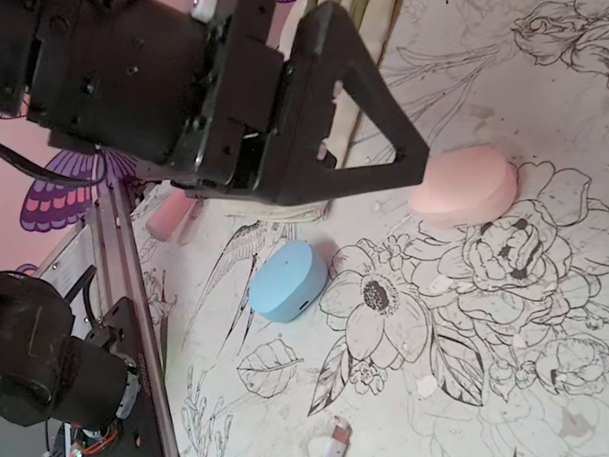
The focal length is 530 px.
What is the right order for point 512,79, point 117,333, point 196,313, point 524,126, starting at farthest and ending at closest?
point 117,333 → point 196,313 → point 512,79 → point 524,126

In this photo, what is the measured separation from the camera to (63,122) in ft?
0.575

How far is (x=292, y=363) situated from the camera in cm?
36.3

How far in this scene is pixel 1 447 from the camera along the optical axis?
21.31 inches

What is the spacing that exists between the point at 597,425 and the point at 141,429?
31.1 centimetres

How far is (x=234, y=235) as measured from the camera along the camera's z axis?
469 millimetres

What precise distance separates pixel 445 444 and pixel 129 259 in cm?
39.5

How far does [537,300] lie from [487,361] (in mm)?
39

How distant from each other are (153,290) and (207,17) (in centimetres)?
35.9

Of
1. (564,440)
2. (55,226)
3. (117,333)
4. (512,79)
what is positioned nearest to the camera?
(564,440)

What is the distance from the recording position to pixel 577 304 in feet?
0.905

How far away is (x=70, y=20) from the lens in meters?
0.165

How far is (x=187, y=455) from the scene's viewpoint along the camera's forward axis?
37.9 cm

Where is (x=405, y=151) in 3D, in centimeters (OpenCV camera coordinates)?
(3.8, -2.8, 21.8)

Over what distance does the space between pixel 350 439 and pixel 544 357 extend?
0.112m

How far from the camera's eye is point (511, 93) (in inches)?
14.26

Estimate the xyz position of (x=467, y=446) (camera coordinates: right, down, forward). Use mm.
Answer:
(79, 101, 273)

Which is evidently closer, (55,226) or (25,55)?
(25,55)

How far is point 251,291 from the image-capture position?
1.263 feet

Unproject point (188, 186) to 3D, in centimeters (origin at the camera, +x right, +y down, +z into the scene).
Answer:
(-4.6, -1.5, 20.4)

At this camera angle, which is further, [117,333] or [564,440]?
[117,333]

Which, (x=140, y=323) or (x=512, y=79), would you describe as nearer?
(x=512, y=79)

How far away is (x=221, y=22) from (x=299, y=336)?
23.3cm
